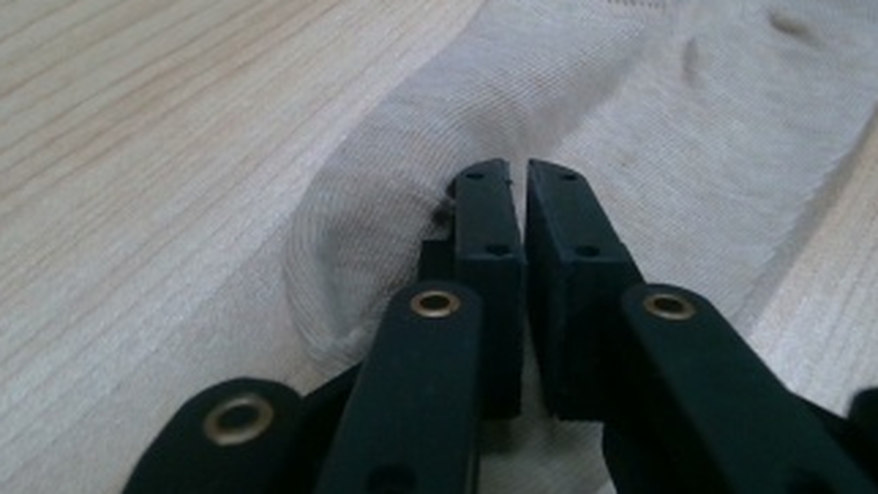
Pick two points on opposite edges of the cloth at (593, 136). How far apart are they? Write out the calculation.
Actual span ≈ 8.2 cm
Edges: (475, 17), (762, 305)
Span in pixels = sqrt((762 - 475)^2 + (305 - 17)^2) = 407 px
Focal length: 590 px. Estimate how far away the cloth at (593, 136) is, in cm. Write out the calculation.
Depth = focal length * actual span / span in pixels = 590 * 8.2 / 407 = 11.9 cm
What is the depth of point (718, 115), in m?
0.11
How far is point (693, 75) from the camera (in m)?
0.12
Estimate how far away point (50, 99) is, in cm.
12.2
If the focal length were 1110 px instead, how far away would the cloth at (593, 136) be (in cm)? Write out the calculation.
Depth = focal length * actual span / span in pixels = 1110 * 8.2 / 407 = 22.4 cm
